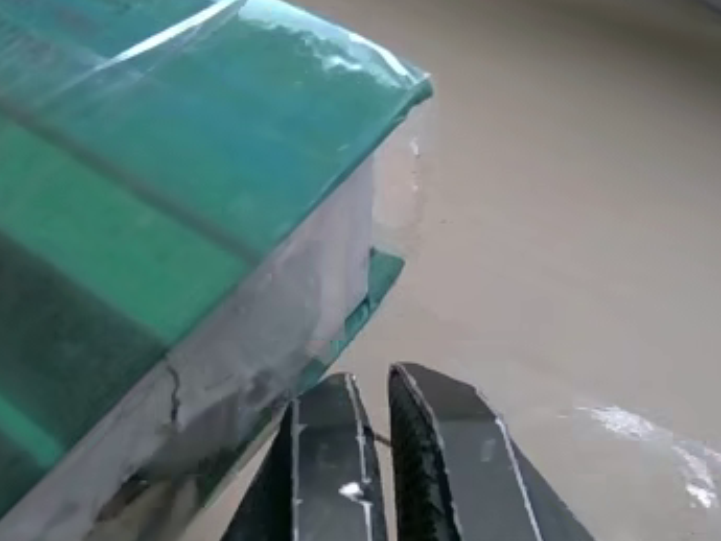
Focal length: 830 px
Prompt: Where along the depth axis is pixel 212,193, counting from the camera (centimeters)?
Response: around 7.9 cm

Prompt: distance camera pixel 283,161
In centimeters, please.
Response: around 8.1 cm

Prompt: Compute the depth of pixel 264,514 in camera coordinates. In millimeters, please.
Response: around 73 mm

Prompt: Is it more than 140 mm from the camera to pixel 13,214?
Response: no

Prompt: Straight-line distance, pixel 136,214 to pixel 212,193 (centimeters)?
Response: around 0.7 cm

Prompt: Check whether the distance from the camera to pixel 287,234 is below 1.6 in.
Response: no

